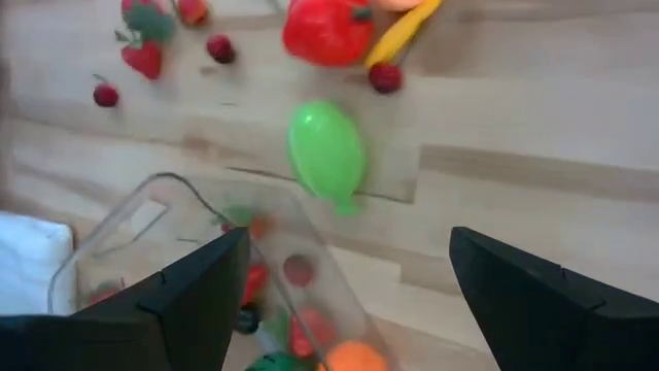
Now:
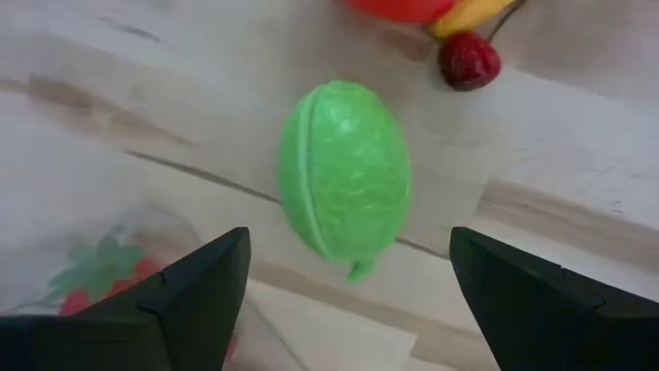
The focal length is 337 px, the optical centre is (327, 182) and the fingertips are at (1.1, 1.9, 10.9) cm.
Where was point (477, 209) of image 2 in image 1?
[419, 166]
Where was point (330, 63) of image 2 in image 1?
[317, 97]
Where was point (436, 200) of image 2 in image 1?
[391, 164]
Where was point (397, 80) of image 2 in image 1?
[353, 97]
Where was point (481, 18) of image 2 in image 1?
[387, 53]
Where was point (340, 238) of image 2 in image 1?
[323, 186]
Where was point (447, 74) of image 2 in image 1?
[376, 88]
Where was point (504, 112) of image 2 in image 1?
[419, 102]
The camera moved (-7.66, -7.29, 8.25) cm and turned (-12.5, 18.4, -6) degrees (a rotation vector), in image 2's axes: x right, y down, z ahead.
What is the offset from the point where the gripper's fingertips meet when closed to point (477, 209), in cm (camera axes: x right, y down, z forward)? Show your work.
In image 1: (419, 166)
Lens distortion: small
Without the rotation = (419, 166) rotated by (12.5, -18.4, 6) degrees = (315, 96)
Parallax in x = 315 - 477 = -162 px
Pixels from centre = 315 - 327 = -12 px
Depth = (focal length * move right - pixels from centre * move ahead) / parallax = (337 * (-7.66) - (-12) * 8.25) / (-162) = (-2581.42 - (-99)) / (-162) = -2482.42 / (-162) = 15.3 cm
Right of the camera = (x - centre x) * depth / focal length = (477 - 327) * 15.3 / 337 = 6.8 cm
Down from the camera = (y - centre y) * depth / focal length = (209 - 182) * 15.3 / 337 = 1.2 cm
From the fingertips = (right, down, depth) - fingertips = (6.8, 1.2, 15.3) - (1.1, 1.9, 10.9) = (5.7, -0.7, 4.4) cm
If I closed now, would that point be between the fingertips? no
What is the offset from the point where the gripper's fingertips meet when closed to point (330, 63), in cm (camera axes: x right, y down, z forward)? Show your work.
In image 1: (317, 97)
Lens distortion: small
Without the rotation = (317, 97) rotated by (12.5, -18.4, 6) degrees = (212, -3)
Parallax in x = 212 - 330 = -118 px
Pixels from centre = 212 - 327 = -115 px
Depth = (focal length * move right - pixels from centre * move ahead) / parallax = (337 * (-7.66) - (-115) * 8.25) / (-118) = (-2581.42 - (-948.75)) / (-118) = -1632.67 / (-118) = 13.8 cm
Right of the camera = (x - centre x) * depth / focal length = (330 - 327) * 13.8 / 337 = 0.1 cm
Down from the camera = (y - centre y) * depth / focal length = (63 - 182) * 13.8 / 337 = -4.9 cm
From the fingertips = (right, down, depth) - fingertips = (0.1, -4.9, 13.8) - (1.1, 1.9, 10.9) = (-1.0, -6.8, 2.9) cm
If I closed now, would that point be between the fingertips? no
